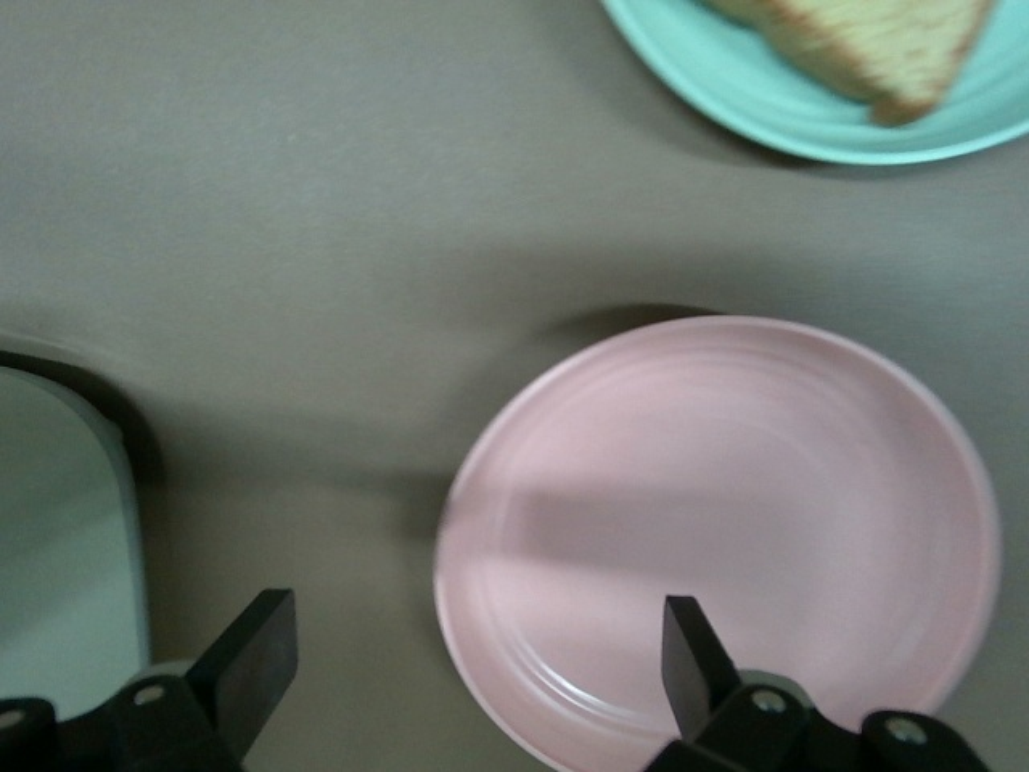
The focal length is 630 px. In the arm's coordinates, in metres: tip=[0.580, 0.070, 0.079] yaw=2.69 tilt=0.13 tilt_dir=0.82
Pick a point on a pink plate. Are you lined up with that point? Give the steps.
Pink plate: at (714, 533)
Where the gripper would land: (500, 512)
Gap right in the image: about 0.083 m
Gap up in the image: about -0.012 m
Image right, in the arm's axes = (cos(yaw), sin(yaw)) = (cos(2.69), sin(2.69)) = (-0.900, 0.436)
Image up, in the arm's axes = (-sin(yaw), cos(yaw)) = (-0.436, -0.900)
Move = gap right * image right + gap up * image up = 0.083 * (-0.900, 0.436) + (-0.012) * (-0.436, -0.900) = (-0.069, 0.047) m
Target = tip + move = (0.580, 0.070) + (-0.069, 0.047) = (0.511, 0.117) m
Distance to move = sqrt((-0.069)^2 + 0.047^2) = 0.083 m
Lined up (within 0.02 m)? 0.083 >= 0.02, so no
